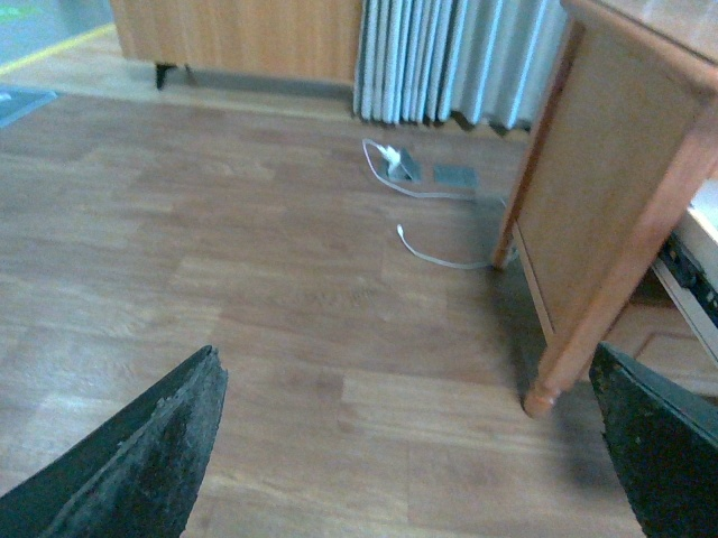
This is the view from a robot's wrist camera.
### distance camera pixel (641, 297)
50.1 centimeters

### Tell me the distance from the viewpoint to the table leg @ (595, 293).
50.9 centimeters

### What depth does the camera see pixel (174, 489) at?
7.9 centimeters

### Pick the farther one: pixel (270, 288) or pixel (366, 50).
pixel (366, 50)

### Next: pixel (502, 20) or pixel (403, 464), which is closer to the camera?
pixel (403, 464)

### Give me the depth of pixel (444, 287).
93.0 centimeters

